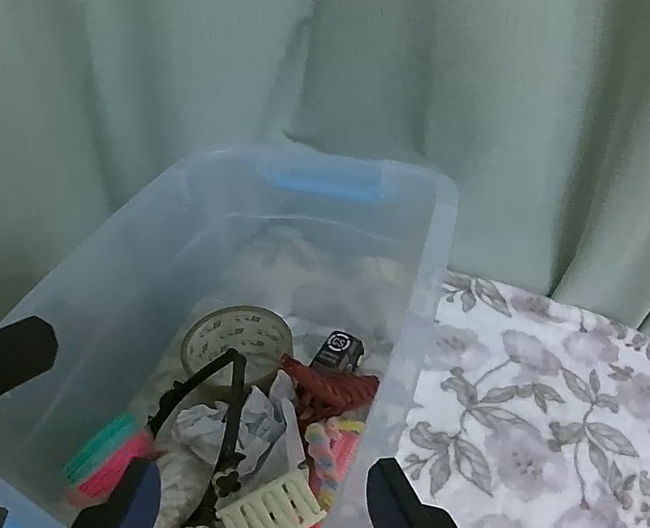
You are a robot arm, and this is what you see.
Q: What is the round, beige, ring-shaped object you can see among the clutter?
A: A roll of tape
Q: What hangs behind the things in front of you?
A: A pale green curtain
Q: Please tell me the depth of the tape roll at (x=234, y=335) as seen from the camera.
A: 13.7 inches
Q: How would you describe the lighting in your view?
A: Rather dim and soft
